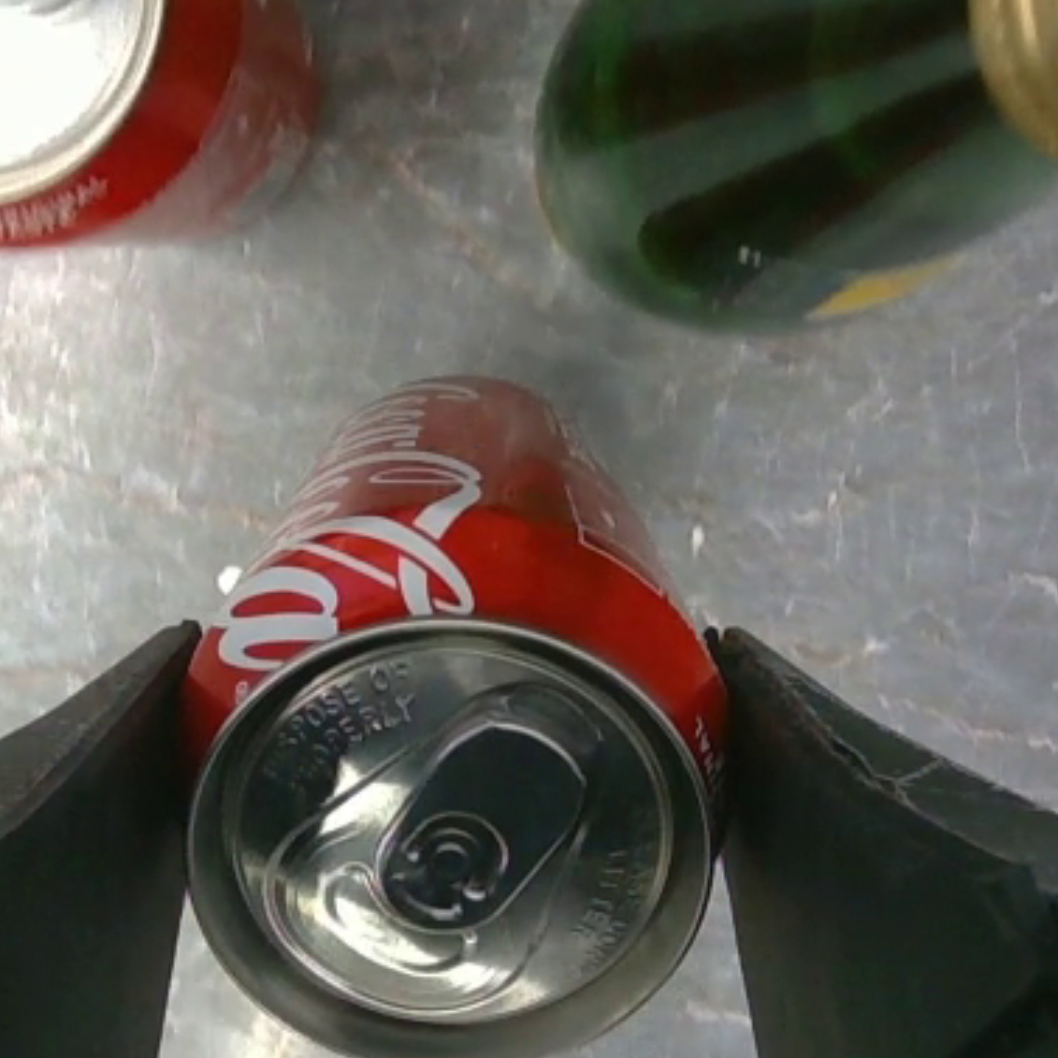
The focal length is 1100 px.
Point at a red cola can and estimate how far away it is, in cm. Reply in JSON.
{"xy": [456, 705], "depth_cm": 10.7}
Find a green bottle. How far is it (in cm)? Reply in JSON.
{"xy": [829, 77], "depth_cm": 10.0}
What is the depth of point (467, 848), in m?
0.110
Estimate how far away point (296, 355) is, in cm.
24.9
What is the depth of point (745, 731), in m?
0.123
